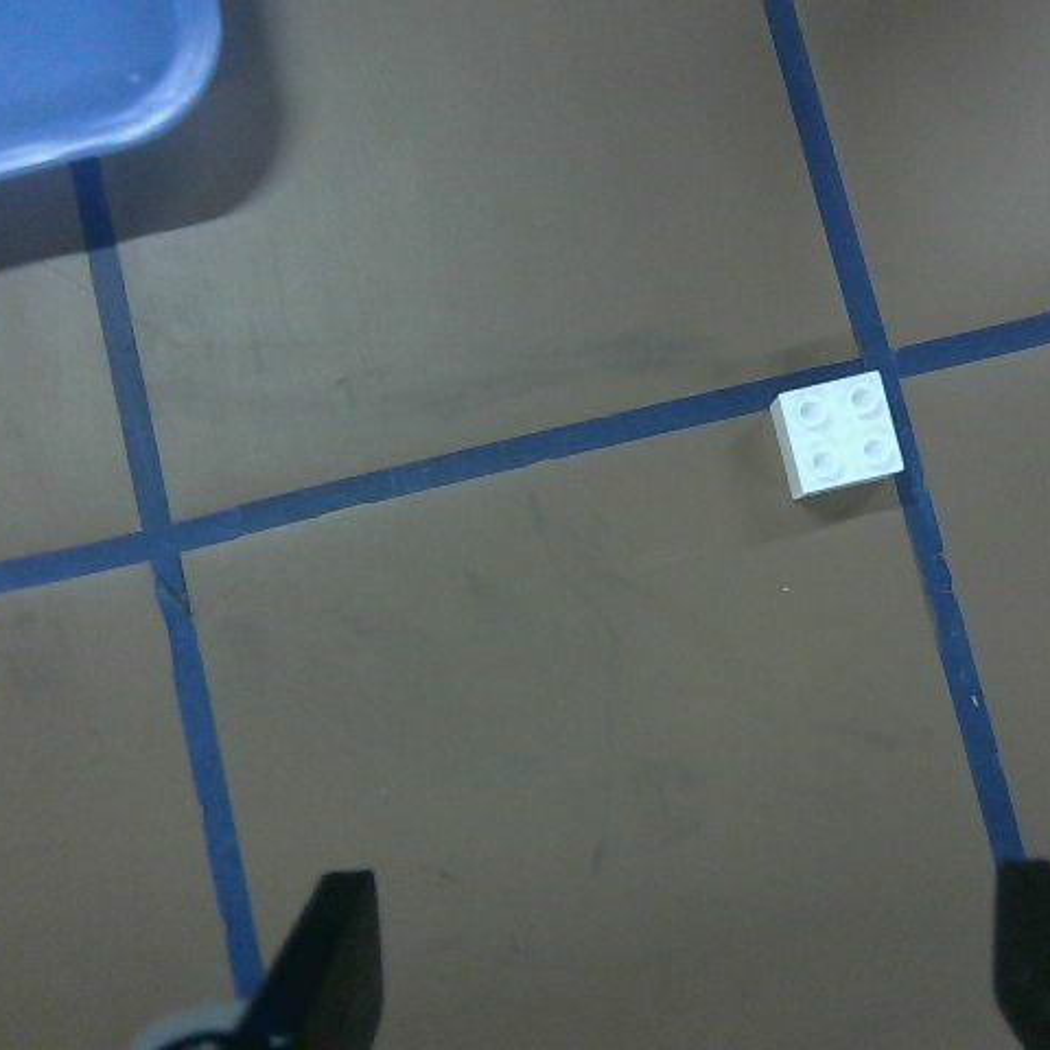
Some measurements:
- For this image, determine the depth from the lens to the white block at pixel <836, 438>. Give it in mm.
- 307 mm
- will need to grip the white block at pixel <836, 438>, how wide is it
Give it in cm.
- 3.4 cm
